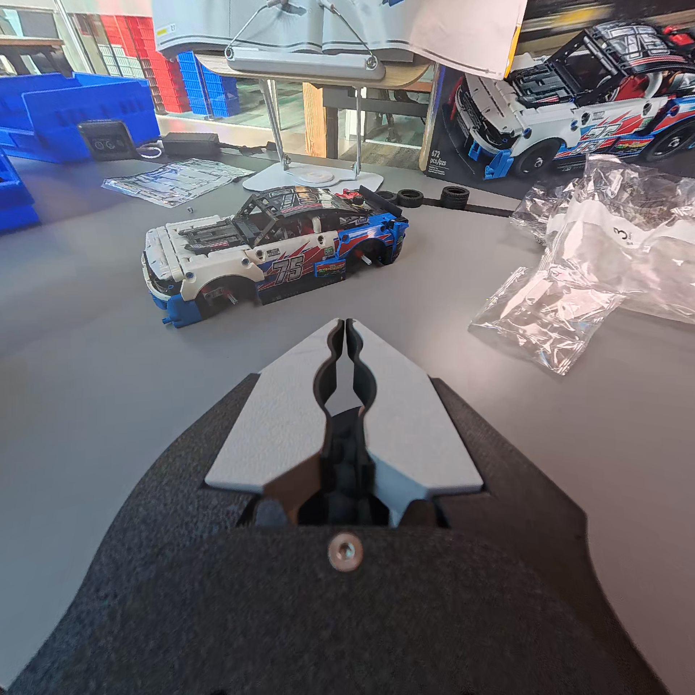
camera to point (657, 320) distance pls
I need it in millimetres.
Depth: 294 millimetres.
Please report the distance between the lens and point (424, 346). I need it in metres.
0.259 metres.
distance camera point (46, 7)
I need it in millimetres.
2017 millimetres from the camera.
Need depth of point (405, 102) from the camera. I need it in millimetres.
Roughly 1458 millimetres from the viewpoint.
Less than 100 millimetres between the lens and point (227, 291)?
no
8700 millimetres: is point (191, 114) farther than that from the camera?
no
